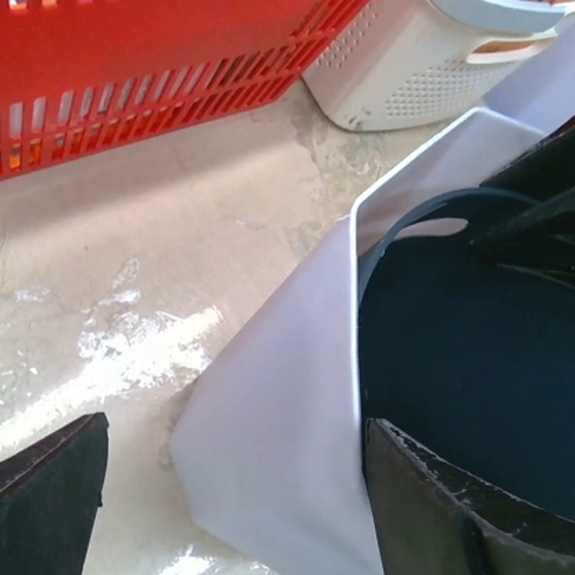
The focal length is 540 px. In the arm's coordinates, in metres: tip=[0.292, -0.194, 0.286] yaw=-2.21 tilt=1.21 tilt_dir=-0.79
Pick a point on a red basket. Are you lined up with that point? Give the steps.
Red basket: pixel (13, 86)
Spot straight below the gripper: (104, 488)
Error right in the image: about -0.087 m
Error up in the image: about 0.208 m
Image right, in the arm's axes = (cos(yaw), sin(yaw)) = (cos(-2.21), sin(-2.21)) = (-0.597, -0.803)
Image up, in the arm's axes = (-sin(yaw), cos(yaw)) = (0.803, -0.597)
Move = error right * image right + error up * image up = -0.087 * (-0.597, -0.803) + 0.208 * (0.803, -0.597) = (0.219, -0.054) m
Target = tip + move = (0.292, -0.194) + (0.219, -0.054) = (0.511, -0.248) m
Length of the move = sqrt(0.219^2 + (-0.054)^2) = 0.226 m
Lined up (within 0.02 m)? 0.226 >= 0.02, so no
